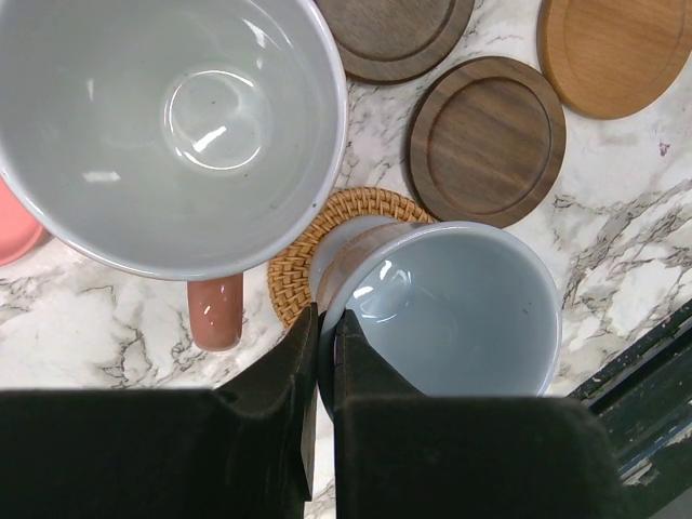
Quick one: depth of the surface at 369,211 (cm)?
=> 21.9
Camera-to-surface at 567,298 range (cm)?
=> 26.8
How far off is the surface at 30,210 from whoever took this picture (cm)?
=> 9.7
